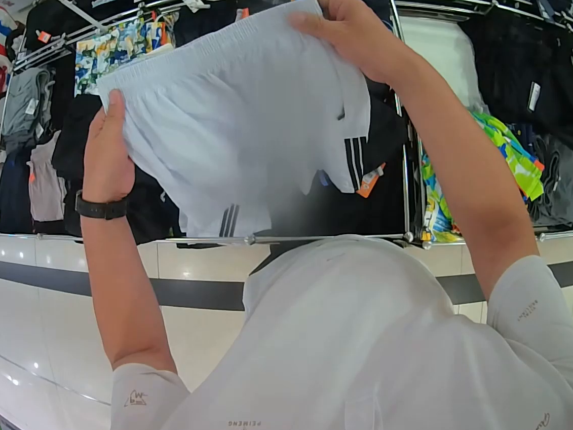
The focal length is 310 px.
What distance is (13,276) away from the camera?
141.4cm

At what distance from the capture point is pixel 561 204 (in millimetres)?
645

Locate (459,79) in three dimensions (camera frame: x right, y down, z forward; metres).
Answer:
(0.555, -0.426, 0.817)

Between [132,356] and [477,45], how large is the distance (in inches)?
46.57

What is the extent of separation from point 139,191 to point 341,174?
51.3cm

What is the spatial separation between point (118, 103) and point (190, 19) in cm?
68.6

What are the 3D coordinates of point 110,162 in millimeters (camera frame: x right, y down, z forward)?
(-187, -56, 291)

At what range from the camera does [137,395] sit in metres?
0.265

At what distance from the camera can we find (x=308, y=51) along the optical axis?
30.6 centimetres

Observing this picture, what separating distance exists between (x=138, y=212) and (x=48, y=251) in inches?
72.79

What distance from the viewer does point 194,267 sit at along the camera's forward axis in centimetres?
164.4

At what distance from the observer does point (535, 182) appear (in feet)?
1.982

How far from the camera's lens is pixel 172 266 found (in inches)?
65.89

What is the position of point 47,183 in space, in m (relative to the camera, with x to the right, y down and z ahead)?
(-0.832, -0.109, 0.854)

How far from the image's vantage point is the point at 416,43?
838mm

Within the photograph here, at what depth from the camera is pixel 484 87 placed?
0.774m

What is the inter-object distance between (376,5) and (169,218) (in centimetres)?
82.4
